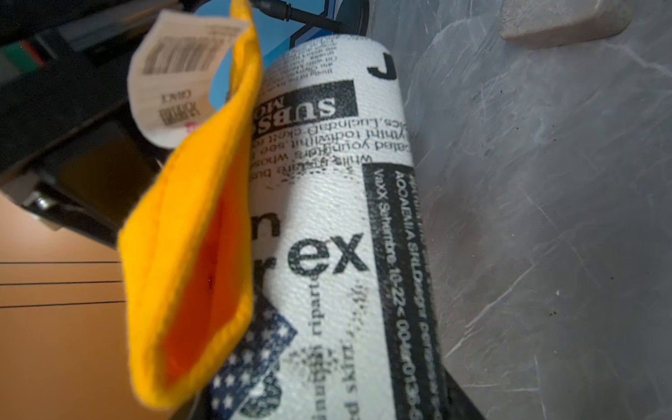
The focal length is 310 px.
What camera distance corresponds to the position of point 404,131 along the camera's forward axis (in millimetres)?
97

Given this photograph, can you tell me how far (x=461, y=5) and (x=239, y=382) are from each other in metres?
0.35

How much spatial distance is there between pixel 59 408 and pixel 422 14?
33.16 inches

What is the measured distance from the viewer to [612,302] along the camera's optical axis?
0.605ft

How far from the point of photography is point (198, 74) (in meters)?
0.09

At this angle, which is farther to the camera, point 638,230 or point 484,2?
point 484,2

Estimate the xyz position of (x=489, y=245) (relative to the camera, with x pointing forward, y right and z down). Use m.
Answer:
(0.261, 0.127, 0.028)

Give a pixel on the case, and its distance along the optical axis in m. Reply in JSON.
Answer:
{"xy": [326, 230], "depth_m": 0.081}

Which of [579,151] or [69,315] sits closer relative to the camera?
[579,151]

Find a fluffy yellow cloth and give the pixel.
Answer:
[187, 243]

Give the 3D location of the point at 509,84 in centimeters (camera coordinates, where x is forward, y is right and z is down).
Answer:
(25.1, 13.9, -9.4)

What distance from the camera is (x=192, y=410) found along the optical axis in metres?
0.08

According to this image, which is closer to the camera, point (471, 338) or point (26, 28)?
point (26, 28)

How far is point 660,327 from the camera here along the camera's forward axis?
166 millimetres

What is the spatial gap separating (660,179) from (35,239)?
2.481 feet

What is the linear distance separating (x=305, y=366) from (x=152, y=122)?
2.82 inches

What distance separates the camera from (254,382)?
69 mm

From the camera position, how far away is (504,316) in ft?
0.81

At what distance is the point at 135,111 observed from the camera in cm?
7.9
